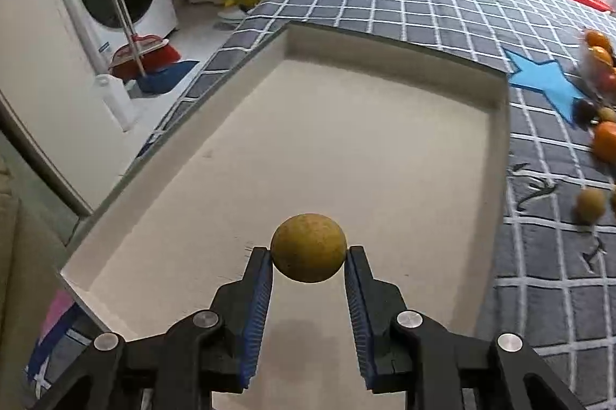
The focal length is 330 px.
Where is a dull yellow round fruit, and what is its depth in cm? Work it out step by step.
Pixel: (309, 246)
Edge pixels: (270, 248), (346, 248)
Size in pixels = 346 - 270 = 76 px
Real size ≈ 2.6 cm
Distance from the camera = focal length × real size / size in pixels = 330 × 2.6 / 76 = 11.3 cm
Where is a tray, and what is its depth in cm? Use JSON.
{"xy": [387, 136], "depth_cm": 23.8}
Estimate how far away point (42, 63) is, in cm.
60.1
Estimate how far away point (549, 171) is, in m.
0.209
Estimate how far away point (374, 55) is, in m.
0.276
